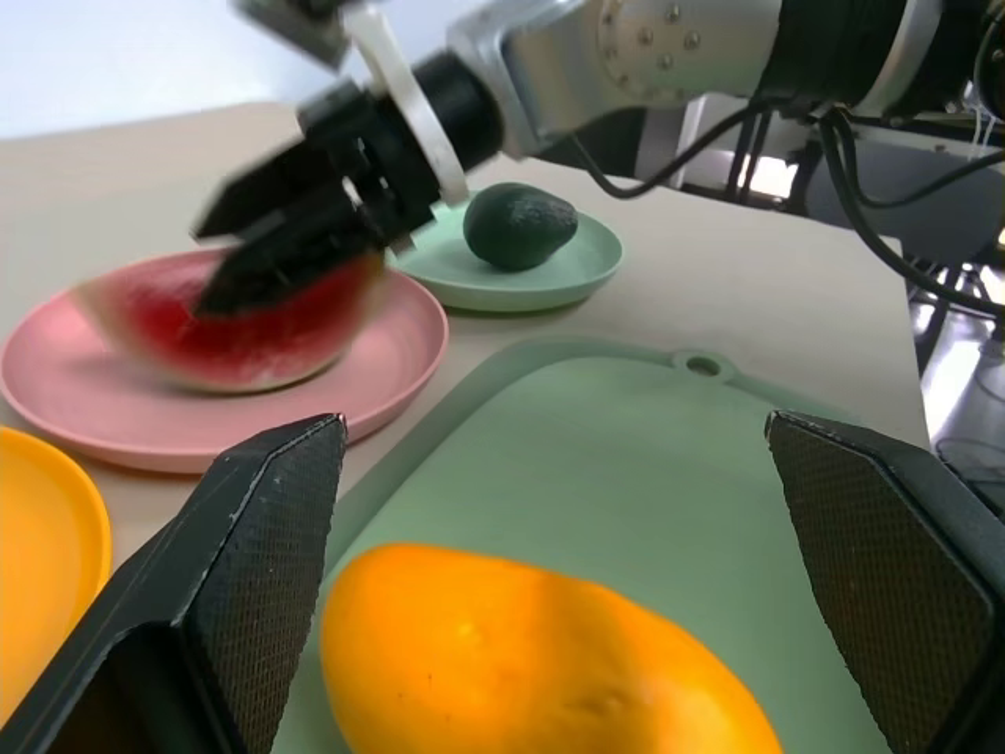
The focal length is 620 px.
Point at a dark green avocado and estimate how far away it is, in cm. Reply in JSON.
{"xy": [518, 225], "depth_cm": 39.6}
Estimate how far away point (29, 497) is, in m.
0.213
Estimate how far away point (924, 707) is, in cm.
6.3
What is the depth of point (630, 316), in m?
0.390
